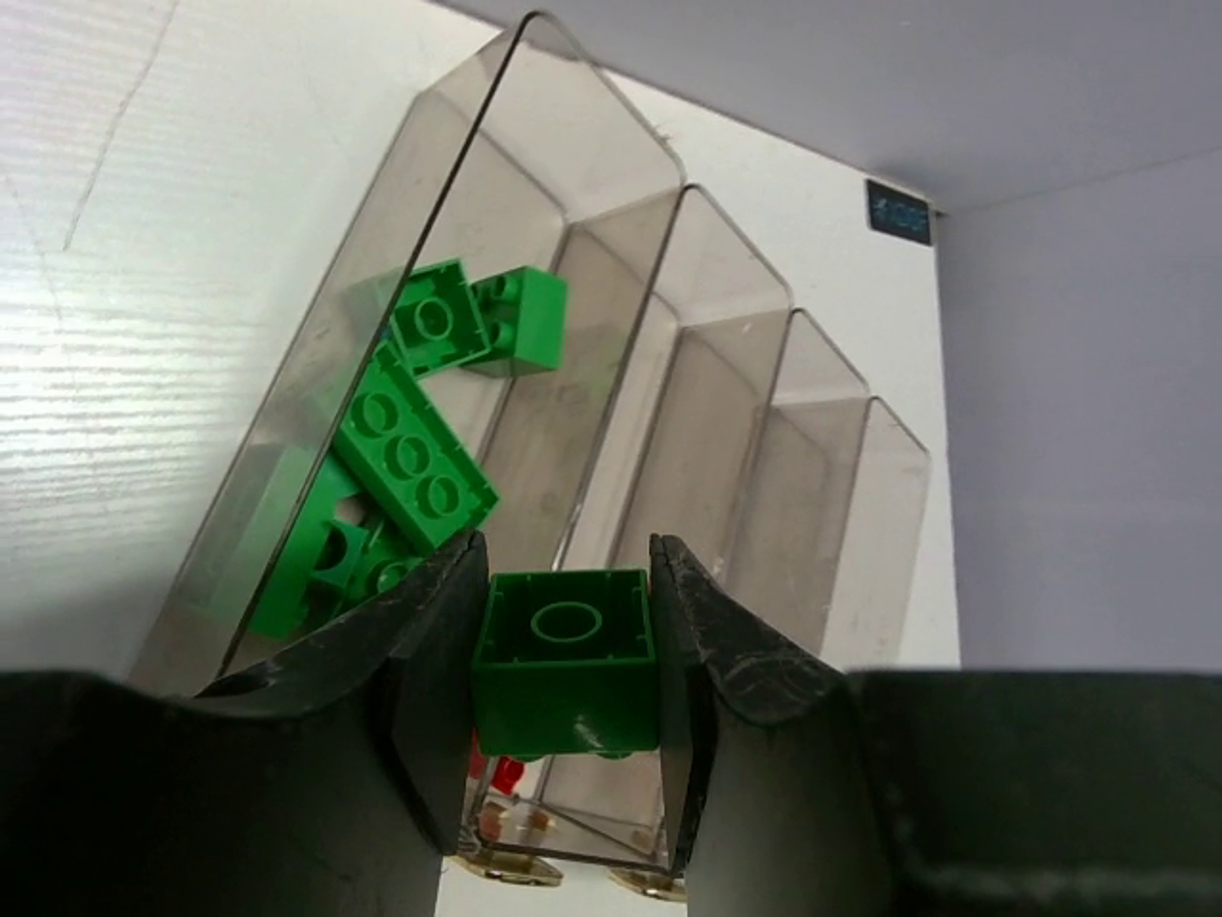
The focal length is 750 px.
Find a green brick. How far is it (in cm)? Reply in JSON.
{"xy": [566, 663], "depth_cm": 11.9}
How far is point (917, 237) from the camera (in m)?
0.55
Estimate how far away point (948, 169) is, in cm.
50.9
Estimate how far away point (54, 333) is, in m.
0.19
